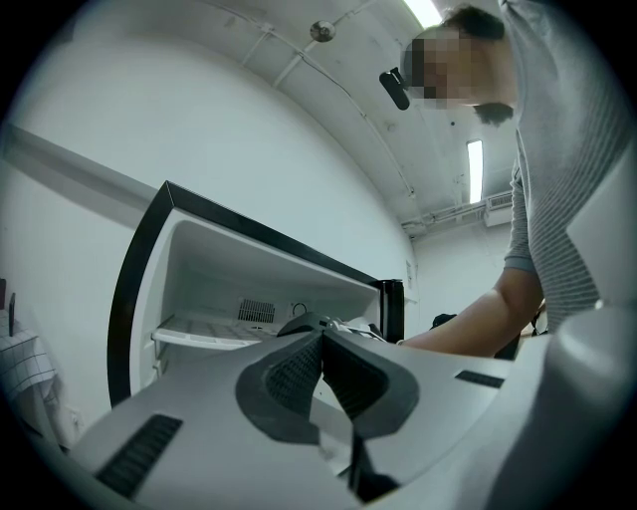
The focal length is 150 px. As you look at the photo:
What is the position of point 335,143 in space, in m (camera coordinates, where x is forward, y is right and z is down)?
(1.647, 0.208, -1.424)

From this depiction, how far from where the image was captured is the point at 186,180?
0.522 meters

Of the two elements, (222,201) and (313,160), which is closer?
(222,201)

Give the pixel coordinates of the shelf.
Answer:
(203, 332)

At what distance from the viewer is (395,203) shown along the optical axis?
8.386 feet

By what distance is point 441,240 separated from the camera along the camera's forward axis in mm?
3003

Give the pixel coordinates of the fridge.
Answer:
(150, 269)

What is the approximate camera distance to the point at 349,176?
167.9cm

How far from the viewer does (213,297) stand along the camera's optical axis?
0.906 ft

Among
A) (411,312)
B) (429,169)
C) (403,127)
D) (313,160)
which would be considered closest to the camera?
(313,160)

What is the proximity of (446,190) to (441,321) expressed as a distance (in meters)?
2.359

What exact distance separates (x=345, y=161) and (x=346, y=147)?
277mm

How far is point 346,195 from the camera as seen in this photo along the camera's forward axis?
150.4 centimetres

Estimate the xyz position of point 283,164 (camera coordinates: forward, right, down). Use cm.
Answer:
(96.2, -25.9, -65.0)

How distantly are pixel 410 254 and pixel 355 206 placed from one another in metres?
2.276

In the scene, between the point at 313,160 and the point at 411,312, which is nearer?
the point at 313,160

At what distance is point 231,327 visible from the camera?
10.96 inches

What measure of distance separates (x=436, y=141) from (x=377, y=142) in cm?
93.8

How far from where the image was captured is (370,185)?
213.4cm
